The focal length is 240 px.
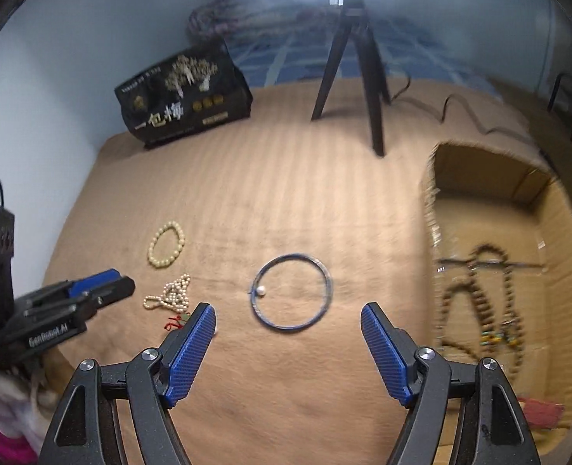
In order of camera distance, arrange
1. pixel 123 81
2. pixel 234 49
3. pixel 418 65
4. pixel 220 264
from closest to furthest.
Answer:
pixel 220 264 < pixel 418 65 < pixel 123 81 < pixel 234 49

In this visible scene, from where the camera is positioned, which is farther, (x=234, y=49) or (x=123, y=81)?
(x=234, y=49)

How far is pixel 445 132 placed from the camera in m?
0.26

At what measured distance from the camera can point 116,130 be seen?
1.724ft

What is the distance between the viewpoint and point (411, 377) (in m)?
0.06

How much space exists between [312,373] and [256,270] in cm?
10.5

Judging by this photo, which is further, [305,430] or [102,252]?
[102,252]

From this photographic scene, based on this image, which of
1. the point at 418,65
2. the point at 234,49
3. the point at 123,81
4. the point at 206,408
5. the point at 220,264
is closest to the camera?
the point at 206,408

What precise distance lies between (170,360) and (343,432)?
0.488ft

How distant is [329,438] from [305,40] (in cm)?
95.3

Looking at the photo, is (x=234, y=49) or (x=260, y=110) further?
(x=234, y=49)

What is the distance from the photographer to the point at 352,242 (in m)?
0.21

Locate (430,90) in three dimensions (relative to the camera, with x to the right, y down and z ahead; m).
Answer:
(0.255, -0.257, 0.312)

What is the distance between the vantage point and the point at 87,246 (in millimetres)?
315

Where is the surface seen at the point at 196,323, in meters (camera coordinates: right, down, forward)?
(-0.039, 0.039, 0.093)

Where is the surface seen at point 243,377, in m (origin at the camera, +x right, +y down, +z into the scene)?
(-0.036, 0.120, 0.170)

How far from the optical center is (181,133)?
1.240 ft

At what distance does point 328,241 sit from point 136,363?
183 millimetres

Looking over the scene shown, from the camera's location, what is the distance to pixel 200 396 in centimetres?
16.6

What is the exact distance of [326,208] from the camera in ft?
0.77

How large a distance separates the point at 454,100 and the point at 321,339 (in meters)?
0.43

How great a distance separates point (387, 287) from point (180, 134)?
40.9 cm

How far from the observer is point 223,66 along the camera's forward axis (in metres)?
0.29
